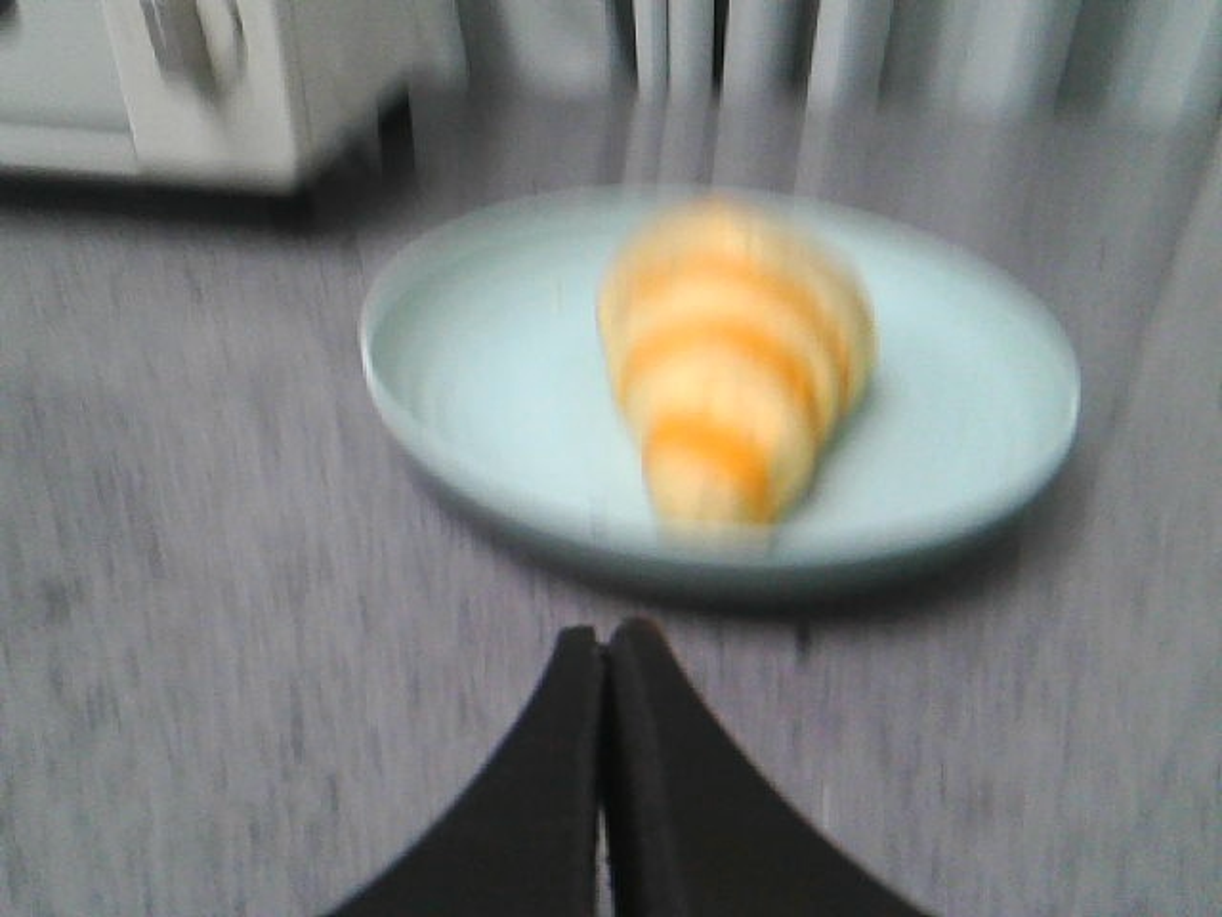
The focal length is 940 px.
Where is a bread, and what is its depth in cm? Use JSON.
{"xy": [739, 344], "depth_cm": 24.3}
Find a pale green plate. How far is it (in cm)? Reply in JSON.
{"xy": [482, 354], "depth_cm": 30.6}
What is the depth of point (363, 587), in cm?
21.8
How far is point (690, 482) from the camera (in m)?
0.222
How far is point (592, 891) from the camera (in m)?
0.063
